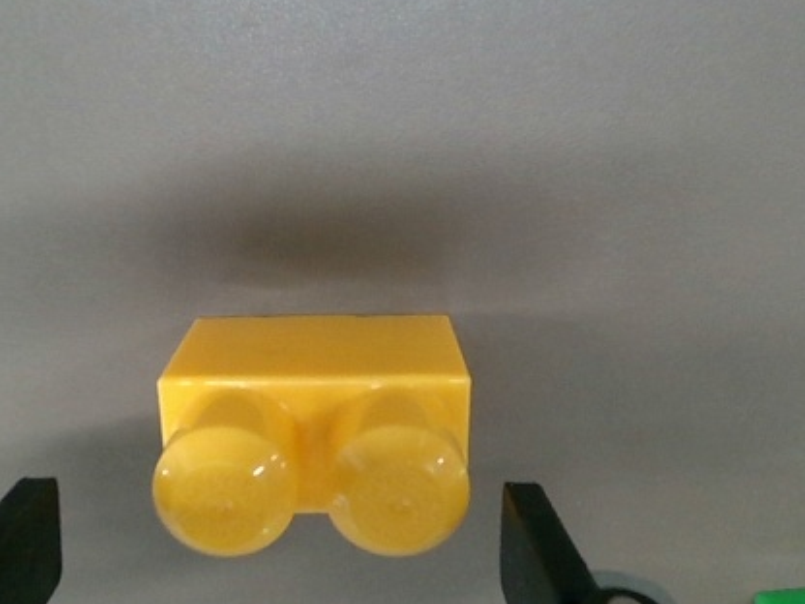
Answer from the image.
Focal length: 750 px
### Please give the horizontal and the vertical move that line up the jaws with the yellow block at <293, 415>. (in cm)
right by 0.3, up by 2.5

